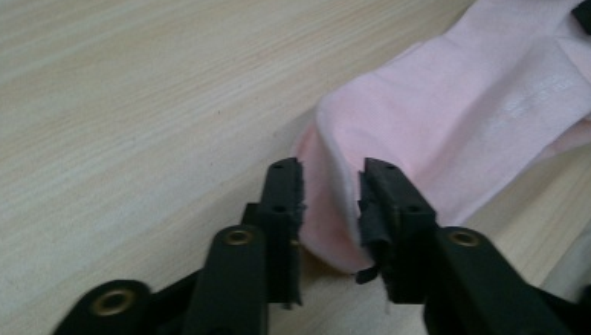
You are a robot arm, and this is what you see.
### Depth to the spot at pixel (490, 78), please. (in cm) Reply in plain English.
It's roughly 14 cm from the lens.

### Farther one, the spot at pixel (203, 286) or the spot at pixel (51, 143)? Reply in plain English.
That's the spot at pixel (51, 143).

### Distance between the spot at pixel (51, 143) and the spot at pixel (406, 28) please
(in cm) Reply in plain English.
That's roughly 17 cm.

